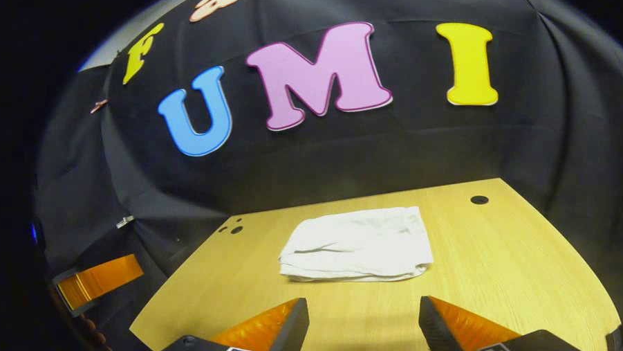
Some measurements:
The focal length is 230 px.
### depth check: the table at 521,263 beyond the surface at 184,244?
No

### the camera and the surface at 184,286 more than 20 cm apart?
Yes

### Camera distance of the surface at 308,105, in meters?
0.604 m

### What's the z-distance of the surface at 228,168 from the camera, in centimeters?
78.4 cm

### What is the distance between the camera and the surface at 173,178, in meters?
0.863 m

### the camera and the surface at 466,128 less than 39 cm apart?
No

